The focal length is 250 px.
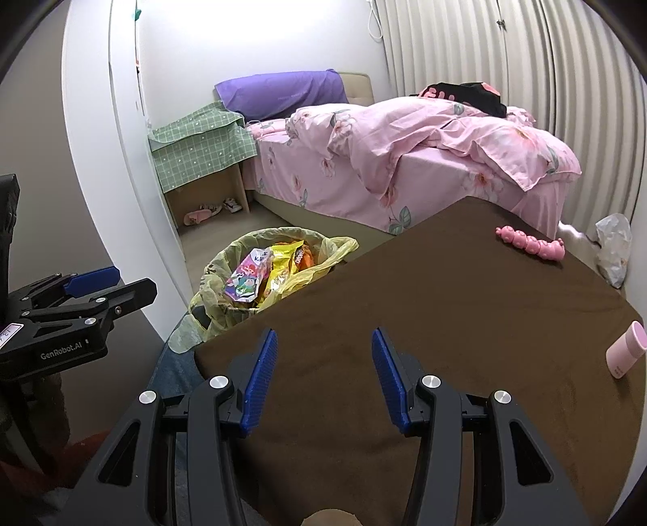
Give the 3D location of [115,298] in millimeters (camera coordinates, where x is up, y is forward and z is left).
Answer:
(-16, 115, 130)

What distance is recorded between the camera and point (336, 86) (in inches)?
73.10

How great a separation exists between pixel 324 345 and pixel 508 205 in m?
0.495

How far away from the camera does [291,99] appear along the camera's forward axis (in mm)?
1701

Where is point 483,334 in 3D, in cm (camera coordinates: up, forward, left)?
(-6.7, 22.5, -17.3)

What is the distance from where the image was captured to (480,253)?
0.326 meters

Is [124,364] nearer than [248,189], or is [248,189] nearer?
[124,364]

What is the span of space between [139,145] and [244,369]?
3.639 feet

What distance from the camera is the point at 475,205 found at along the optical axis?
1.435ft

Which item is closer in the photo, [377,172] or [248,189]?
[377,172]

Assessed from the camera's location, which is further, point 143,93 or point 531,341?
point 143,93

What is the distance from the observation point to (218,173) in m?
1.767

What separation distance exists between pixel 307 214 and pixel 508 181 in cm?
96.1

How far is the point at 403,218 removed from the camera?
0.709 meters

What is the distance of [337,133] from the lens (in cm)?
66.1

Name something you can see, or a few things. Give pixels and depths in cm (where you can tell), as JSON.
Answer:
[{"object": "bottle", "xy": [624, 348]}, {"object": "table", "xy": [464, 307], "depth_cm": 25.5}, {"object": "toy", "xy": [530, 241], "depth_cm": 31.1}]

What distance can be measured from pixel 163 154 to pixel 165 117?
486 millimetres

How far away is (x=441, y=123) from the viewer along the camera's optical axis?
1.865 feet
